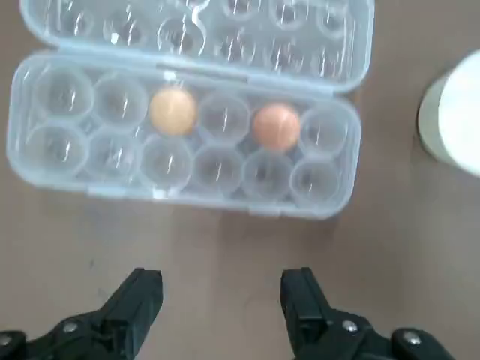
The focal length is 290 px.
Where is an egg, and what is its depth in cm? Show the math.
Position in the image: (277, 120)
Edges: (253, 127), (300, 127)
Size in the image = 300 - 253 = 47 px
Physical size ≈ 4.2 cm
Distance from the camera = focal length × physical size / size in the image = 290 × 4.2 / 47 = 25.9 cm
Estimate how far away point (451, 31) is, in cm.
30.4
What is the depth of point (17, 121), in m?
0.238
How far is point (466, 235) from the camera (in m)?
0.334
